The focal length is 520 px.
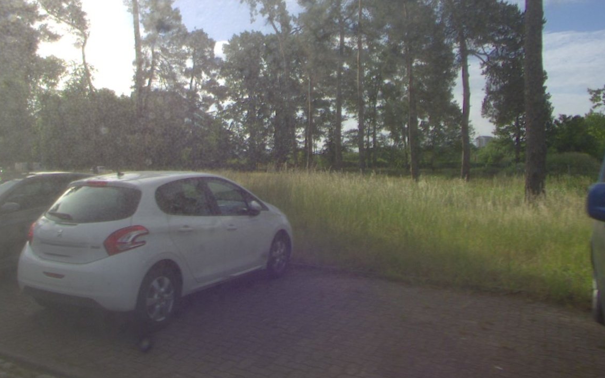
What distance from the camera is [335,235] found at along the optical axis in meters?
9.49

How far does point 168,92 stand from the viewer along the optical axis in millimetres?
64004

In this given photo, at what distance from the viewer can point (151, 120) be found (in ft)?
203

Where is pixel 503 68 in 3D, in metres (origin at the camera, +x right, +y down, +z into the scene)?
(17.04, -10.05, 47.44)

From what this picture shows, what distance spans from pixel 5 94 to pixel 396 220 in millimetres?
30610

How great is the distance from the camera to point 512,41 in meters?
44.6

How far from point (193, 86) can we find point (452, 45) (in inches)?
1102

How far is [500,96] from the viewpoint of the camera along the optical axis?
4411cm

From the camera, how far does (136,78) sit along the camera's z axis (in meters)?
31.3

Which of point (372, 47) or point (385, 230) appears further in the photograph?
point (372, 47)

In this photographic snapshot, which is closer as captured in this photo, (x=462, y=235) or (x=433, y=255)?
(x=433, y=255)

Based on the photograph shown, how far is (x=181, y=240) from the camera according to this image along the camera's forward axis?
5246 millimetres

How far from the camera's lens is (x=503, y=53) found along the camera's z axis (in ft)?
153

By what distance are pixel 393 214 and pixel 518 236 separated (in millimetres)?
3184

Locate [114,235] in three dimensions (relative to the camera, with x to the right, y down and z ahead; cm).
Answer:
(-175, 42, 465)

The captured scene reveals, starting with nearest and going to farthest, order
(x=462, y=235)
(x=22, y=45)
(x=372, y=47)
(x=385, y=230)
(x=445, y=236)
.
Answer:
(x=445, y=236) < (x=462, y=235) < (x=385, y=230) < (x=22, y=45) < (x=372, y=47)

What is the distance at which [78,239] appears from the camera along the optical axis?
4.70 m

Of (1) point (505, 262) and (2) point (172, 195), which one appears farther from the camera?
(1) point (505, 262)

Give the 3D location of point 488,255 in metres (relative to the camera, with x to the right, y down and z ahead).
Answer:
(2.69, 0.93, 8.24)

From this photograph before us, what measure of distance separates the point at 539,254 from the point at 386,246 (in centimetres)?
220

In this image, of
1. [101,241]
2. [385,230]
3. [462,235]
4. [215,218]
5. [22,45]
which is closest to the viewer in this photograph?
[101,241]

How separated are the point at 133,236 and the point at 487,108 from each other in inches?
1800

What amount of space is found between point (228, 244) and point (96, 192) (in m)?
1.64
